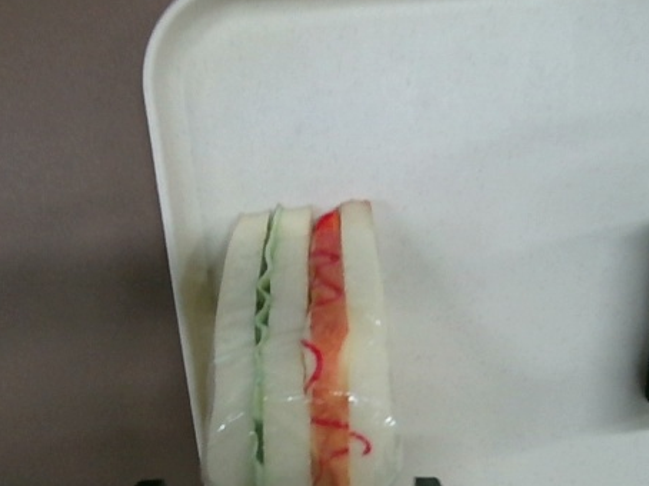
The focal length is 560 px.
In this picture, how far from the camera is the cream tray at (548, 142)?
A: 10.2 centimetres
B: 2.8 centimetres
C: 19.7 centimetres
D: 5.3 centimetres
C
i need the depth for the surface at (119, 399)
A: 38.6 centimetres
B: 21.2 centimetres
B
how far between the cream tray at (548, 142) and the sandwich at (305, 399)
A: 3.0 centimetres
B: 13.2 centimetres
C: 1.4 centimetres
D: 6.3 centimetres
B
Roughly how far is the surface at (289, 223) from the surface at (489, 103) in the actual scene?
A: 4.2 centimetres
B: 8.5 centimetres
B
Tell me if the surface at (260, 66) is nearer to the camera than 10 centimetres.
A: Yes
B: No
B
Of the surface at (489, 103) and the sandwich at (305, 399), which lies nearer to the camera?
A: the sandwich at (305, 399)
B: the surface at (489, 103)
A
